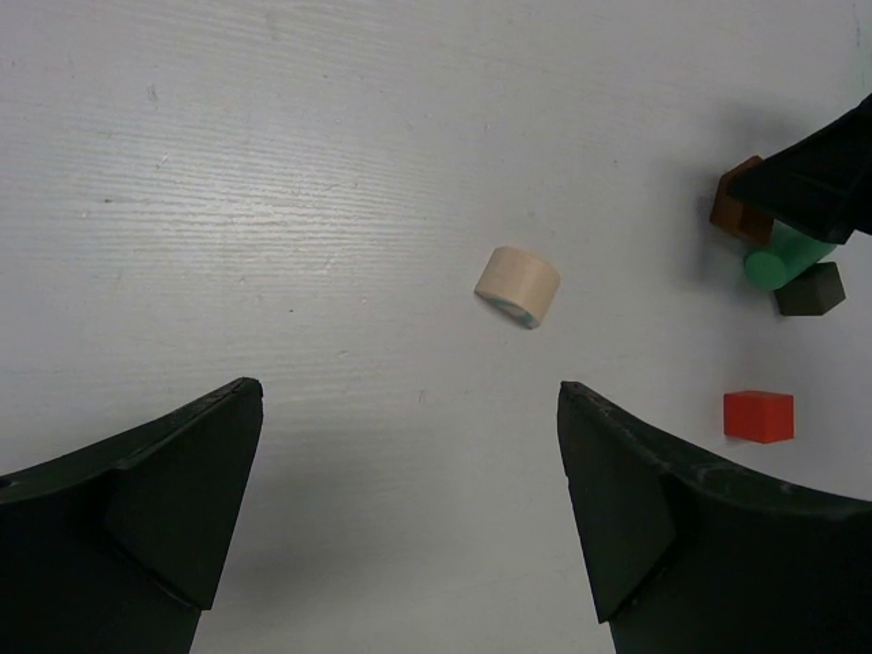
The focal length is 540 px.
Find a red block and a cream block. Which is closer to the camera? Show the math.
Red block: at (756, 416), depth ≈ 34.7 cm
Cream block: at (518, 285), depth ≈ 28.4 cm
Comparison: 28.4 < 34.7
Closer: cream block
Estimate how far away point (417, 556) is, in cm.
28.6
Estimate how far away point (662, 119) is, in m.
0.34
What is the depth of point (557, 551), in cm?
31.9
